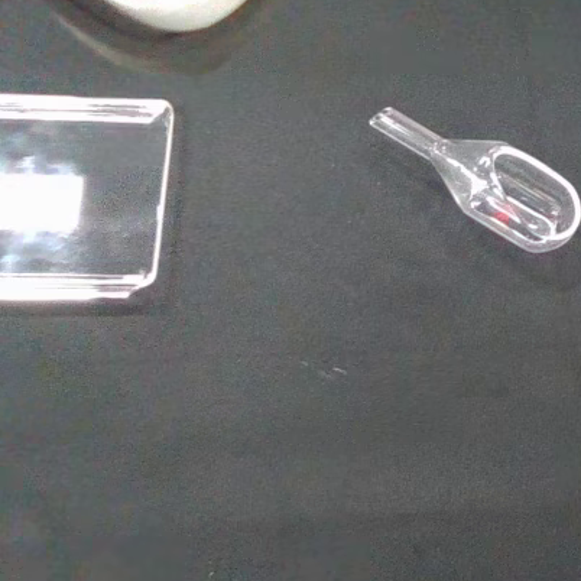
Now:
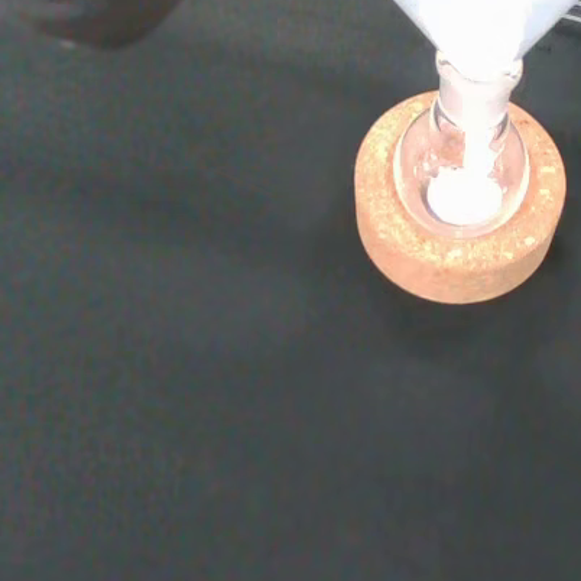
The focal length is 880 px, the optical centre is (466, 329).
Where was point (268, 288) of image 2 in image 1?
out of view
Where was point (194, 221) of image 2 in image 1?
out of view
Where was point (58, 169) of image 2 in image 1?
out of view
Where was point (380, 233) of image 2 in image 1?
out of view
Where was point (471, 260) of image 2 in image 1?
out of view
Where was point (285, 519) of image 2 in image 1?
out of view
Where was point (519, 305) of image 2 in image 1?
out of view
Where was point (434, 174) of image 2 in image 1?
out of view
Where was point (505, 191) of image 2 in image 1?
out of view
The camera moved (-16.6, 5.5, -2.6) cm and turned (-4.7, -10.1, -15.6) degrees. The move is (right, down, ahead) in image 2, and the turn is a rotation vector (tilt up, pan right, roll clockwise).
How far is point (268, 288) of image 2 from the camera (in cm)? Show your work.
In image 1: out of view, so can't triangulate
Depth ≈ 33.5 cm
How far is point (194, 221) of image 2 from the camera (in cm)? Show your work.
In image 1: out of view, so can't triangulate
Depth ≈ 34.3 cm
